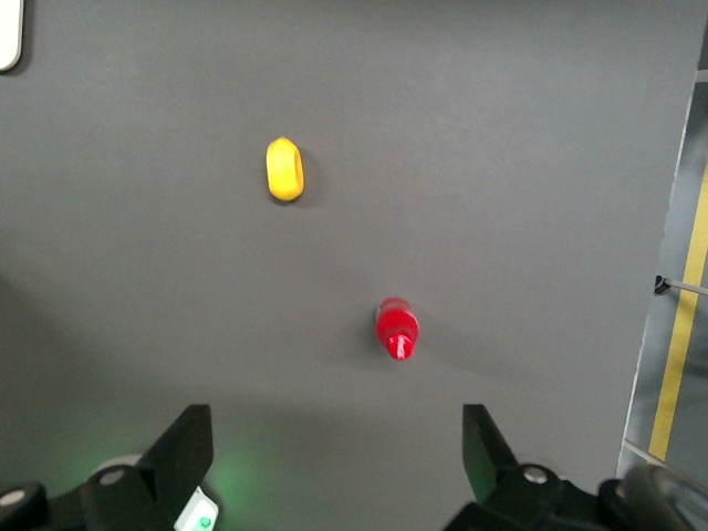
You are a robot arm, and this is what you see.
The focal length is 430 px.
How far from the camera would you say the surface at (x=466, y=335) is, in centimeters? 61.8 cm
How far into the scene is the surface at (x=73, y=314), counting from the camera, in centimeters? 62.8 cm
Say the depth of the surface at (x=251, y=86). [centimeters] 59.9 cm
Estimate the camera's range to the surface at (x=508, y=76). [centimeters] 59.1 cm
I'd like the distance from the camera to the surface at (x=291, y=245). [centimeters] 61.3 cm
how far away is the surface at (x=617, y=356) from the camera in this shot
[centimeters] 61.7 cm
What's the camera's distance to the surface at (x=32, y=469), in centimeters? 64.7 cm
